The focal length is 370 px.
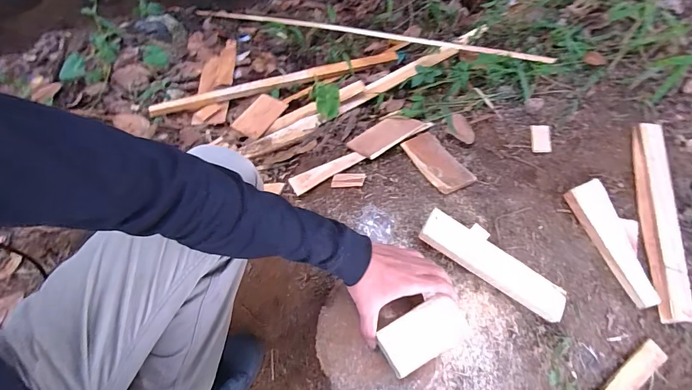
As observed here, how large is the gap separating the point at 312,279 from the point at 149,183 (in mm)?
422

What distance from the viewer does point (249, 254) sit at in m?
0.440

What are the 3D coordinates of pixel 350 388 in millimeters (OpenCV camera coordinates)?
(7, 263, 503)

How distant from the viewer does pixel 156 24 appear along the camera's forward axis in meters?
1.287

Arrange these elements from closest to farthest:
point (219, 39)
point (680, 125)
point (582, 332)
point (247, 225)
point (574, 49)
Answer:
point (247, 225), point (582, 332), point (680, 125), point (574, 49), point (219, 39)

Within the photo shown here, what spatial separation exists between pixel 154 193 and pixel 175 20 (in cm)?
123.7

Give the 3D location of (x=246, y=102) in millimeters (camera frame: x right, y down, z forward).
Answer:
(-317, -294, 1177)

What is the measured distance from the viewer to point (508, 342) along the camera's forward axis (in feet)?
2.197

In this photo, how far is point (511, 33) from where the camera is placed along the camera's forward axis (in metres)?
1.056

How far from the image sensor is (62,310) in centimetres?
43.3

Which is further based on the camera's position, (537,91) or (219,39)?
(219,39)

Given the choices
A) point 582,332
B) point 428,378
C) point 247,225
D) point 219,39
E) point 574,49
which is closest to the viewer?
point 247,225

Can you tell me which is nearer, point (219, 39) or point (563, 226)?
point (563, 226)

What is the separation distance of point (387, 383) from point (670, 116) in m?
0.824

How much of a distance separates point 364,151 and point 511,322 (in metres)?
0.478

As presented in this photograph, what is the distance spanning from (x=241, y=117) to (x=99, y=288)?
2.583 ft

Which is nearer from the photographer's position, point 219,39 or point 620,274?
point 620,274

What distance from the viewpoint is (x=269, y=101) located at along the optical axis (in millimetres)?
1176

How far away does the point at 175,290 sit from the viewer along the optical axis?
1.481 feet

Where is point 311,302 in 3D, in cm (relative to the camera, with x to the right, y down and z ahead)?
(-6.4, 20.1, 69.0)

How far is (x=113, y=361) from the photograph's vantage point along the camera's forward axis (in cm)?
43.1

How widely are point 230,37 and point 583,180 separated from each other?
3.930 feet

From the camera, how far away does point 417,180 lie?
0.843 metres
